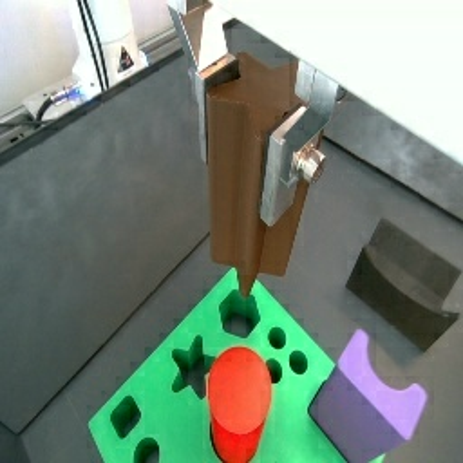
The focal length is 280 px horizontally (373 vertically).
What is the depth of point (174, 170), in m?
0.45
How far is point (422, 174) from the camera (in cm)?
51.9
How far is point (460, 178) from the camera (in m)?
0.49
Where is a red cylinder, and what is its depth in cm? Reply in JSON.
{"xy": [239, 382], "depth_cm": 21.9}
